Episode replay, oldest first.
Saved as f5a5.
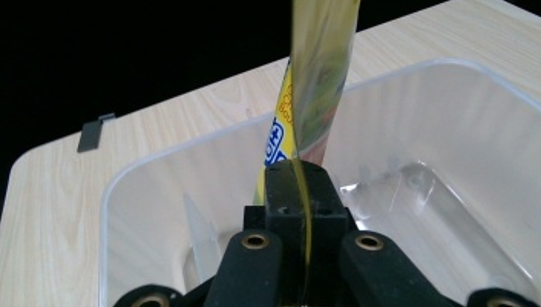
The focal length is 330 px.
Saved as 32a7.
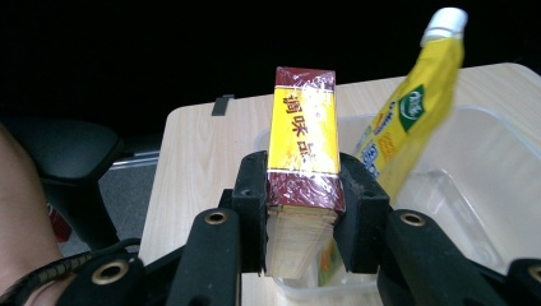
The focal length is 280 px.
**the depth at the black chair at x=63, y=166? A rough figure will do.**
It's about 319 mm away.

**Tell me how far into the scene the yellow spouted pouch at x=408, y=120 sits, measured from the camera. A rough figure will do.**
167 mm from the camera.

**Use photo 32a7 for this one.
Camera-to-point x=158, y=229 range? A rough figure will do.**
Estimated at 314 mm.

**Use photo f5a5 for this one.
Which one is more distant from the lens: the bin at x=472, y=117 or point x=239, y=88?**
That's point x=239, y=88.

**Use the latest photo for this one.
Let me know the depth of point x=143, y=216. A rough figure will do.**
Depth: 1100 mm.

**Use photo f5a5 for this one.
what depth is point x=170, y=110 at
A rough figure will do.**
Somewhere near 371 mm.

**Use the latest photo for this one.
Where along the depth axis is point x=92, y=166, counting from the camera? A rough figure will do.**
Looks like 323 mm.

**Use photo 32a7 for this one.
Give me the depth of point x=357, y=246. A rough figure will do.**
Its depth is about 76 mm.

